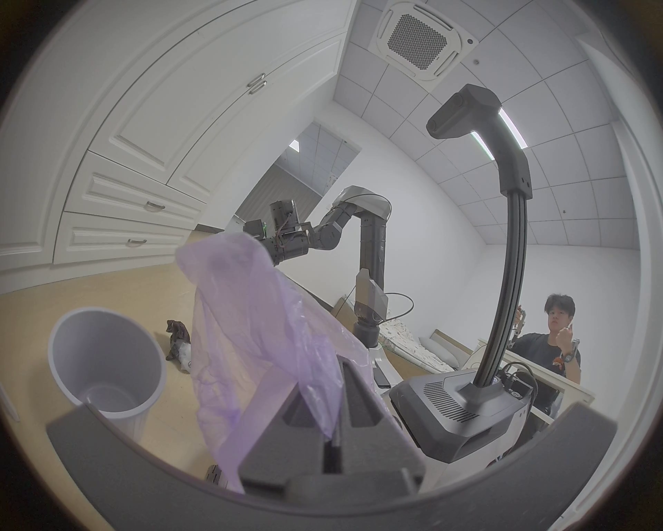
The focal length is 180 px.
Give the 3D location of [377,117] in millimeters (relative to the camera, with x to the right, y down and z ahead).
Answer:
(720, -2325, 2246)

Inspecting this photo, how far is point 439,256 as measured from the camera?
2.890 meters

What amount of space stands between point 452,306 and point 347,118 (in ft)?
12.808

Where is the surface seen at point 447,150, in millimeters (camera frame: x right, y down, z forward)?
(1647, -1645, 1969)

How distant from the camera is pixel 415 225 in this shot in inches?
108.78

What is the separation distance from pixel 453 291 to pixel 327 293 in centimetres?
243.7

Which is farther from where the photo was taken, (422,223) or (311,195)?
(311,195)

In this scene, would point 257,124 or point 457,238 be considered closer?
point 257,124

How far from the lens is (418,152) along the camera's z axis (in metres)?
2.402

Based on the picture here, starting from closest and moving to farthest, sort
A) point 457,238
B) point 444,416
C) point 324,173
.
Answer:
point 444,416 < point 457,238 < point 324,173

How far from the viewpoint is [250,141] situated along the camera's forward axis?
2.849 ft

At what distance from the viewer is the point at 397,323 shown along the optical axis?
2.677 m

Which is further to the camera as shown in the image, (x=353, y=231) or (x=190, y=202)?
(x=353, y=231)

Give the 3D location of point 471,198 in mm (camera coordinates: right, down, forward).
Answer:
(2370, -1157, 2432)

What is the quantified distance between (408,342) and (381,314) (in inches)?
67.33

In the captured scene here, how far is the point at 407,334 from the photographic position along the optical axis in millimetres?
2516

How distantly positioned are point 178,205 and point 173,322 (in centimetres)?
57.3

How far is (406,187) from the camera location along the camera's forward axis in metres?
2.670

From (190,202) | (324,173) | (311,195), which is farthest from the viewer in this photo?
(311,195)

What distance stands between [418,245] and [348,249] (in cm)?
120.4

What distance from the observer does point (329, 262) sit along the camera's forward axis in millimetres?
2634

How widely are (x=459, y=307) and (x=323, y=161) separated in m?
4.864

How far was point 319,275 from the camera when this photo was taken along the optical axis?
2.641m
